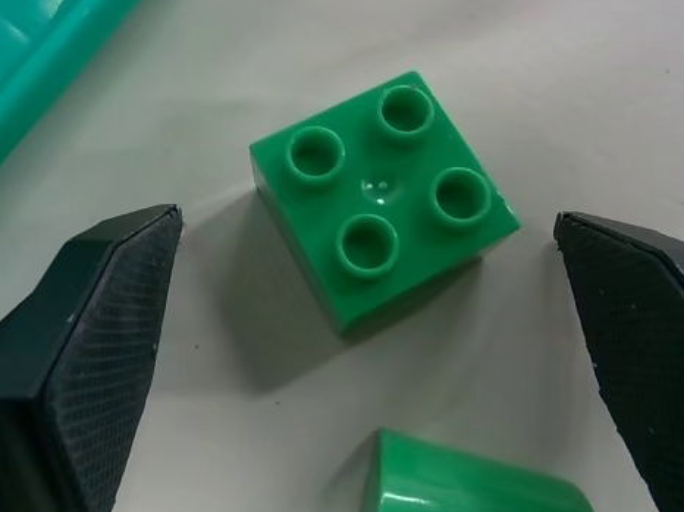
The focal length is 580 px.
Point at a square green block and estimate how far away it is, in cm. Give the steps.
Position in the image: (379, 197)
Edge pixels: (331, 108), (430, 280)
Size in the image = √((430 - 331)² + (280 - 108)²) = 198 px
Physical size ≈ 3.2 cm
Depth = focal length × physical size / size in the image = 580 × 3.2 / 198 = 9.4 cm
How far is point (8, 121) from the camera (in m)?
0.091
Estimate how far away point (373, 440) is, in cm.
9.3
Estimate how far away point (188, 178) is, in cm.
10.9
